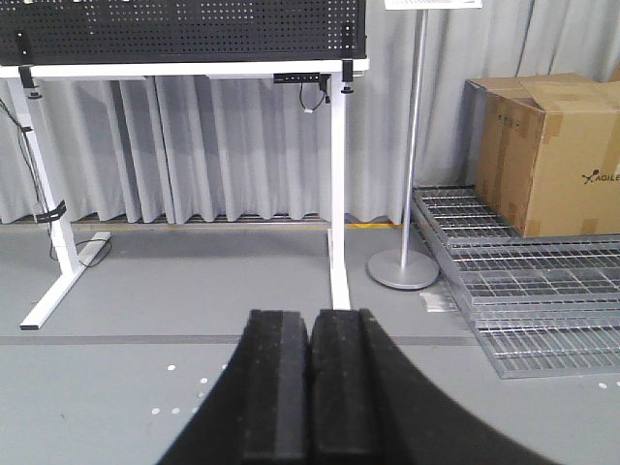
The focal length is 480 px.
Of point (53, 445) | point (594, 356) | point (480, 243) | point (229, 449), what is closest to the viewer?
point (229, 449)

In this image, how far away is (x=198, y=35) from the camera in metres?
1.290

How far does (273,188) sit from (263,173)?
10.4 cm

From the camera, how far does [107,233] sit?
2.194 m

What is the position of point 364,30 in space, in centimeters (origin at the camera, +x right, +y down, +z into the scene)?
(14.7, -48.9, 126.7)

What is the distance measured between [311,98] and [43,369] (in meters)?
1.388

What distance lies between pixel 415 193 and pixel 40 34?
1.546 m

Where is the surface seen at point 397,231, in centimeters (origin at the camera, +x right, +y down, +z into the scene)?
(41.0, 6.6, 221.1)

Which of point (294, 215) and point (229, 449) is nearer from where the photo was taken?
point (229, 449)

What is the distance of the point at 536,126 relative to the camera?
1553 mm

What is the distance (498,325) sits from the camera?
150.5 centimetres

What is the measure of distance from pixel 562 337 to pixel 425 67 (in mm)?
1199

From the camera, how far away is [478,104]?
217.8cm

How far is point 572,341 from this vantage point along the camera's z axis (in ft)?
4.784

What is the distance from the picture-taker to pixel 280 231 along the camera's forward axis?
7.316ft

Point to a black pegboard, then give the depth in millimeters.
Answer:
[184,28], 1282 millimeters

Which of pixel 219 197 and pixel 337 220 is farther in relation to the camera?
pixel 219 197

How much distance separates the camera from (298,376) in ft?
0.313
